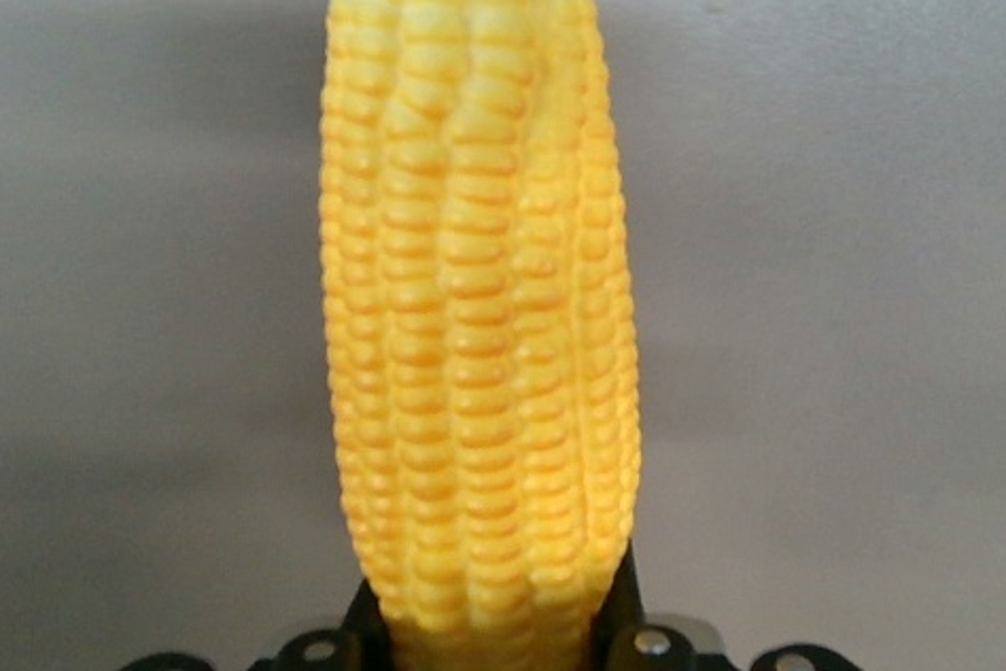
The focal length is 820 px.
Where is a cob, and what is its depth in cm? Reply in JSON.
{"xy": [474, 236], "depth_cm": 10.4}
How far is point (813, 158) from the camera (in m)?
0.21
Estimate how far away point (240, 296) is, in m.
0.23
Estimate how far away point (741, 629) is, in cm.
25.3
